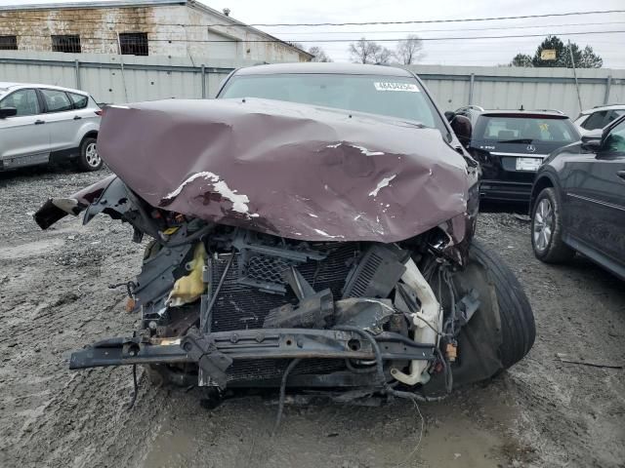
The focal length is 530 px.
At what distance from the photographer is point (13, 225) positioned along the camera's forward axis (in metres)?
6.70

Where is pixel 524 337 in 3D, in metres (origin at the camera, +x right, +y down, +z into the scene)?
(1.12, 0.55, 2.82)

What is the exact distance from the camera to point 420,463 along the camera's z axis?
246 centimetres

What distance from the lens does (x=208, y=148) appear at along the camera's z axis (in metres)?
2.47

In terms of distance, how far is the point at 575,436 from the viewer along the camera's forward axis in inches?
105

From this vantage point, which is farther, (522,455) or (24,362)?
(24,362)

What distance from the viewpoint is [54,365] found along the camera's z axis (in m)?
3.29

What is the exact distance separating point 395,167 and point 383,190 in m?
0.13

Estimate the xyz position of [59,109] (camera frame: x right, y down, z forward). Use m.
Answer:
(-4.87, -2.39, 10.27)

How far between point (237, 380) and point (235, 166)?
98 cm

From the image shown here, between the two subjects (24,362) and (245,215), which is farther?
(24,362)

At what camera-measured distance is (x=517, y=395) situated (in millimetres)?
3025

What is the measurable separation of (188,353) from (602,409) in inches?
88.8

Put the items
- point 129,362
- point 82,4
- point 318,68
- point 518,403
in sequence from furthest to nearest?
point 82,4, point 318,68, point 518,403, point 129,362

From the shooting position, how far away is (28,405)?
286 centimetres

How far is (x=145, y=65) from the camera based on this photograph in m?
17.2

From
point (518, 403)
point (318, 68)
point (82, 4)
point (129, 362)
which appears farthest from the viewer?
point (82, 4)

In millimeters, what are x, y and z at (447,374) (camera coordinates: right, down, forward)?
(642, 670, 2537)

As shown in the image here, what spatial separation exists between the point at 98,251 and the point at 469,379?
13.9 ft

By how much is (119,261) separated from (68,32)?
24.3m

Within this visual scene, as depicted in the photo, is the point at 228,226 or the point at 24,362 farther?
the point at 24,362

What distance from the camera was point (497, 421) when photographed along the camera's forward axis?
2.78 meters

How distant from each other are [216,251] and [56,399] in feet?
4.21
